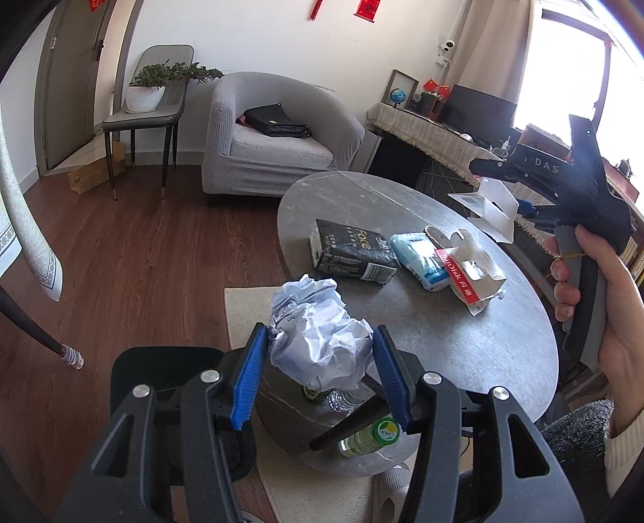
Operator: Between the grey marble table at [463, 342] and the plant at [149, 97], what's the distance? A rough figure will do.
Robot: 56 inches
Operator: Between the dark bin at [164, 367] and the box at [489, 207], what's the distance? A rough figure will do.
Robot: 20 inches
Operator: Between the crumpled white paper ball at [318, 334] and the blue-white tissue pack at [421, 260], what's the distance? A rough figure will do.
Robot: 7 inches
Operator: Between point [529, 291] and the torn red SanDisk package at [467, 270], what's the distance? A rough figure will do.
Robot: 11 inches
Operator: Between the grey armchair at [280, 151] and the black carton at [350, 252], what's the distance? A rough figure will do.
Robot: 37 inches
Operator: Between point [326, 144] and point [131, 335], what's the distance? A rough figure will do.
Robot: 46 inches
